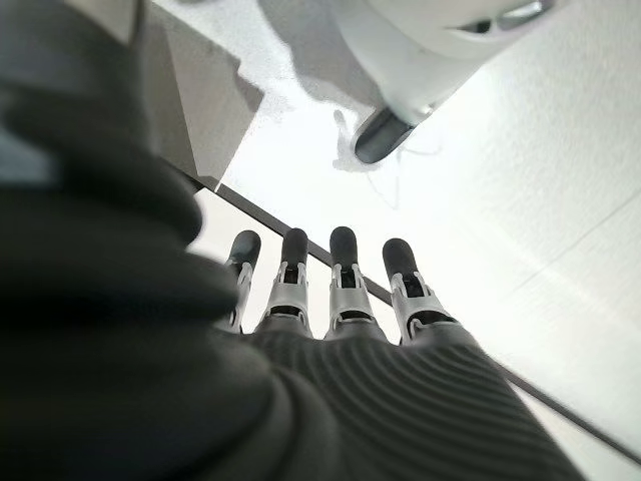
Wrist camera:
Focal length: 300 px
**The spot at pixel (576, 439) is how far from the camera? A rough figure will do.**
55 centimetres

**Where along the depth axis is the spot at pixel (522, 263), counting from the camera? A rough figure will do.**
55 centimetres

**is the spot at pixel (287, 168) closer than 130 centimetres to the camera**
yes

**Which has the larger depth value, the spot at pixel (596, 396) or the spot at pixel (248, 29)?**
the spot at pixel (596, 396)

